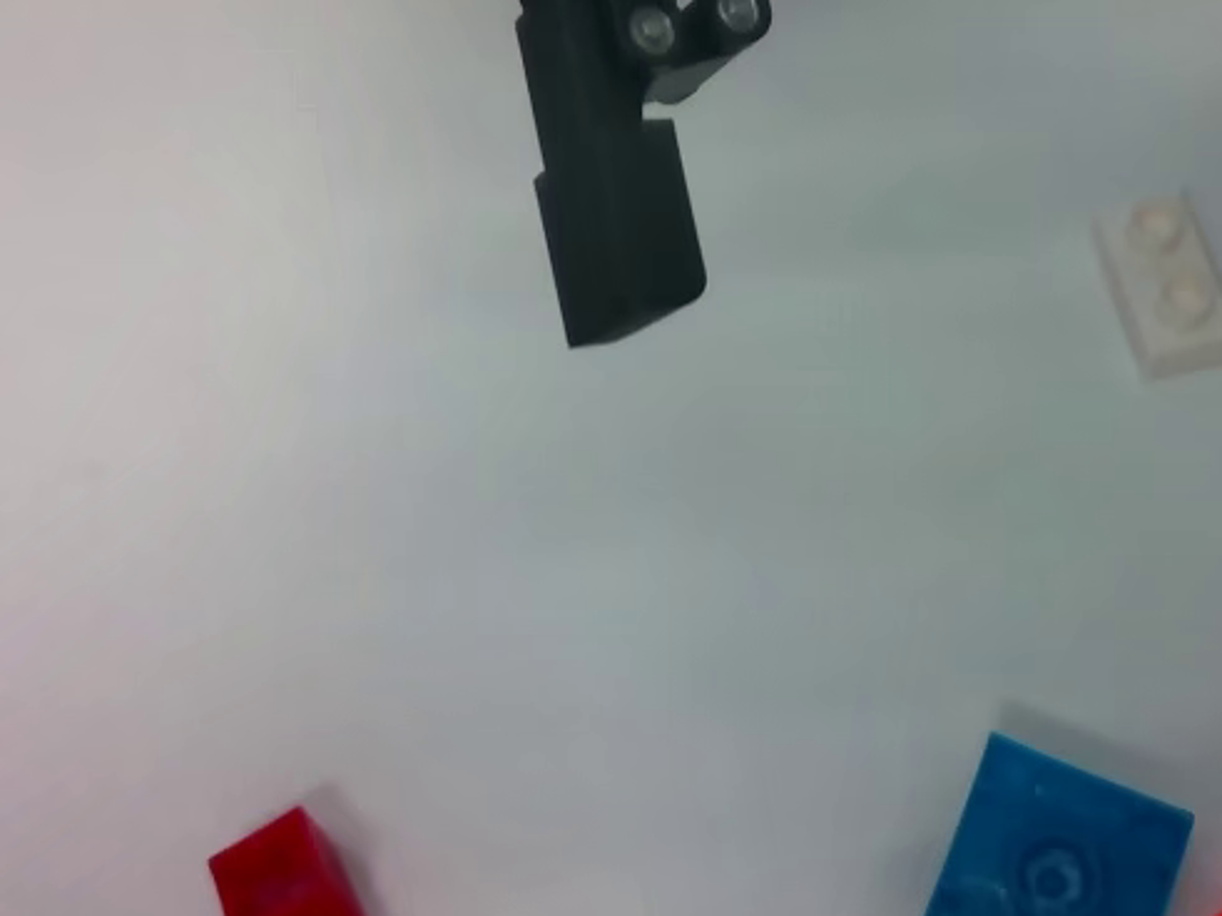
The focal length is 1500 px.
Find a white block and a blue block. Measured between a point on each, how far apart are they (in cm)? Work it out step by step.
White block: at (1158, 267), depth ~ 27.0 cm
Blue block: at (1058, 877), depth ~ 22.1 cm
Difference in the image plane ~ 9.8 cm
Depth difference = 27.0 - 22.1 = 4.9 cm
Distance = sqrt(difference in the image plane**2 + depth difference**2) = sqrt(9.8**2 + 4.9**2) = 11.0 cm
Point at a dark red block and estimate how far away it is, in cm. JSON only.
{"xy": [289, 907], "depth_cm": 22.5}
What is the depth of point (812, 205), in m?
0.287
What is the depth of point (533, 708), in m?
0.245
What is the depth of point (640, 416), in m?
0.268
